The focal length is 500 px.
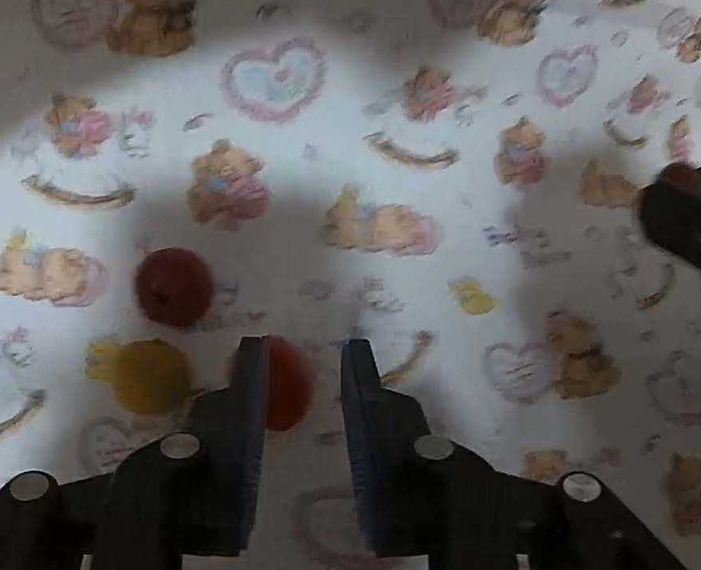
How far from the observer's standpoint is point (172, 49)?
5.36 inches

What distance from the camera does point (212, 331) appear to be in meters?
0.163

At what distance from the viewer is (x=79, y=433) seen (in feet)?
0.436

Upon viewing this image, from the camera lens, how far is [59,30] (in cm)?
11.7

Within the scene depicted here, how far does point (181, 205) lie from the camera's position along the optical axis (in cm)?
17.5

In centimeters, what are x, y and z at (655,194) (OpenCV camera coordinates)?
(8.4, -2.2, 11.5)

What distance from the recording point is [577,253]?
0.202 m

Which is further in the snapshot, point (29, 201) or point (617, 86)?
point (617, 86)

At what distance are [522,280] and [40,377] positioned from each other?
0.182 meters

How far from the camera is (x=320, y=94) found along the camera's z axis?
16.7cm

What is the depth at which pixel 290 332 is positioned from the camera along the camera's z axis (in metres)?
0.166

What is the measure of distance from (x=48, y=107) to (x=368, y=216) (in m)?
0.128

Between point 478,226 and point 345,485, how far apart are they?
4.77 inches

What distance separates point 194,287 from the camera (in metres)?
0.152

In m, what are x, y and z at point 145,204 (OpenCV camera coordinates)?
(-0.076, -0.029, 0.170)

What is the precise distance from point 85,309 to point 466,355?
0.136m

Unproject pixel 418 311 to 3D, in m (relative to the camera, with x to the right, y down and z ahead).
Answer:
(0.024, 0.010, 0.176)

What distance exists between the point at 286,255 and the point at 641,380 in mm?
146

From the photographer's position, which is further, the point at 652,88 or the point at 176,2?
the point at 652,88

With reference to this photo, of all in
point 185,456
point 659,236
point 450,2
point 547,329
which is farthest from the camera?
point 547,329

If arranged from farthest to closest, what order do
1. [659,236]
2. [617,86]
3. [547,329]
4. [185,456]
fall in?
[617,86] > [547,329] > [659,236] > [185,456]

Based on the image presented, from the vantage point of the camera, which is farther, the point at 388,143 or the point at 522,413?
the point at 388,143

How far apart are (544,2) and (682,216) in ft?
0.346
